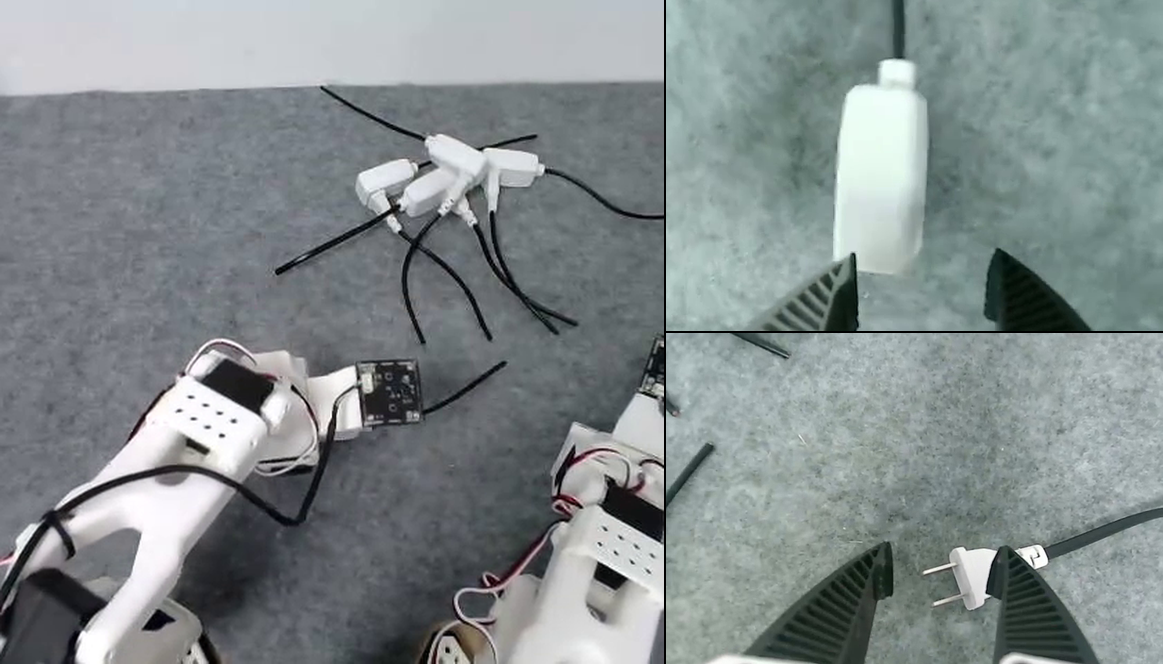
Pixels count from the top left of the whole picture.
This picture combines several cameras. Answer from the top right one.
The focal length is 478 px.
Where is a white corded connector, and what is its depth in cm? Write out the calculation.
Pixel: (881, 181)
Edges: (845, 100), (927, 105)
Size in the image = √((927 - 845)² + (105 - 100)²) = 82 px
True size ≈ 2.5 cm
Distance = focal length × true size / size in the image = 478 × 2.5 / 82 = 14.6 cm
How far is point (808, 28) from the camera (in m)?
0.151
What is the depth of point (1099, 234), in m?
0.144
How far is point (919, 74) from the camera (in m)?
0.146
